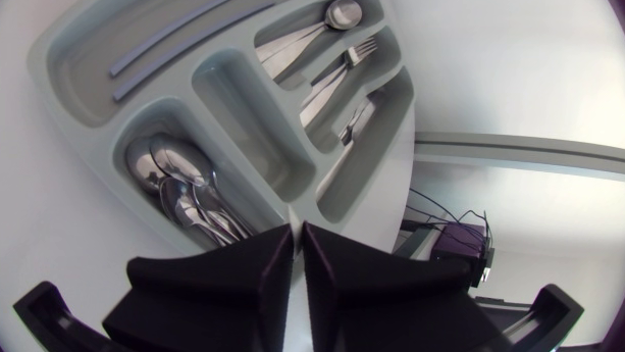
1. Range to the spoon at x=342, y=10?
23.5 cm
2. For this image, is the point at x=430, y=68 less than 110 cm away from the camera? Answer yes or no.
yes
3. depth from camera for the point at x=278, y=222
18.6 cm
4. Guess how far the point at x=356, y=156 is from the lens.
27.8 cm
